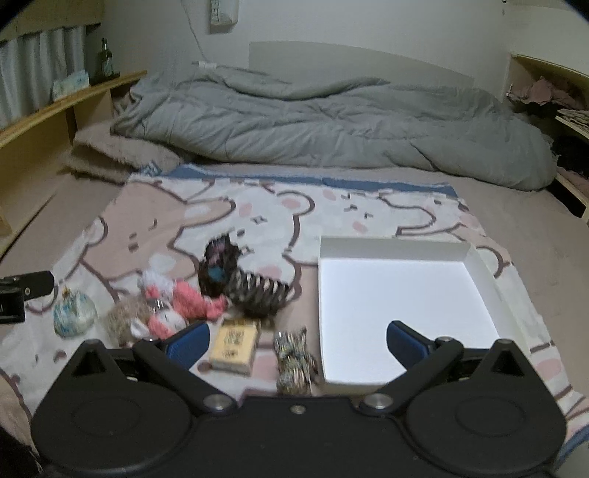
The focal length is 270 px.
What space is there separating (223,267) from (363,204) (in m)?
0.394

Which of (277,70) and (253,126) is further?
(277,70)

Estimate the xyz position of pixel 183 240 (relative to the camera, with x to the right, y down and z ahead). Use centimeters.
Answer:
(-24.5, -3.0, 53.6)

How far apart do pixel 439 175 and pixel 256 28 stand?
106.8cm

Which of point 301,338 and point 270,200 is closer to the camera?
point 301,338

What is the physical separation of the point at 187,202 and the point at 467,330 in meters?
0.674

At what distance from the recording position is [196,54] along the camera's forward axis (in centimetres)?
103.0

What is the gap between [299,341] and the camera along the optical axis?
33.6 centimetres

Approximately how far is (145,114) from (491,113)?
4.741 feet

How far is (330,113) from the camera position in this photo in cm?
96.9

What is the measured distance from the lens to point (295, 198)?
0.656 metres

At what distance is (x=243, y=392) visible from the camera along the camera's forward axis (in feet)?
1.016

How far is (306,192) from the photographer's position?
2.218ft

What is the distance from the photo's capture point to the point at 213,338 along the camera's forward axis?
37.2cm

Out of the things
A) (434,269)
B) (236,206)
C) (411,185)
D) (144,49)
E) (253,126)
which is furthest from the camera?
(144,49)

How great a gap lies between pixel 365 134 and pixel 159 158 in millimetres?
684

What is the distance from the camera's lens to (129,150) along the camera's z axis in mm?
700

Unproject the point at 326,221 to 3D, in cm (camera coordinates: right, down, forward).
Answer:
(5.7, -7.4, 60.1)

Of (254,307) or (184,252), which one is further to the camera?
(184,252)

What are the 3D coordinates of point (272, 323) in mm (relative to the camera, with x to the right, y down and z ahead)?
(-42, 101, 397)

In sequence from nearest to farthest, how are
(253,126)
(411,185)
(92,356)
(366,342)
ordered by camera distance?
(92,356) < (366,342) < (411,185) < (253,126)

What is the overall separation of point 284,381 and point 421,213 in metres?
0.533

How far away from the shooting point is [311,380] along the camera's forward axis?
0.323 m
